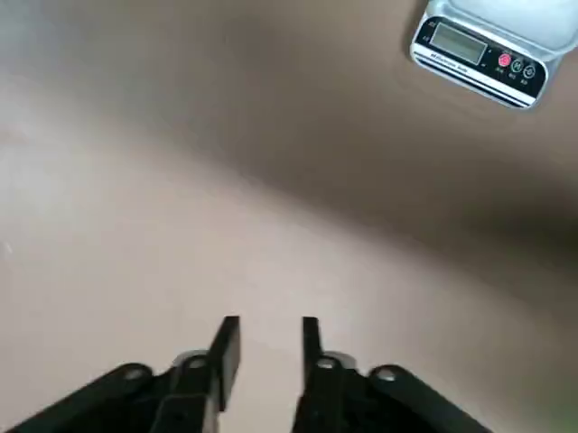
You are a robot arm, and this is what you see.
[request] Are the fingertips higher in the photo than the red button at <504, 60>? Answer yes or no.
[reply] No.
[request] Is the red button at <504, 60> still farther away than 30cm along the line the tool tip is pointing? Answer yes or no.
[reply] No.
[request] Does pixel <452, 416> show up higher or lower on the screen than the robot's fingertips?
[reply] Lower.
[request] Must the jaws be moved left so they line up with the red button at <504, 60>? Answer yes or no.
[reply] No.
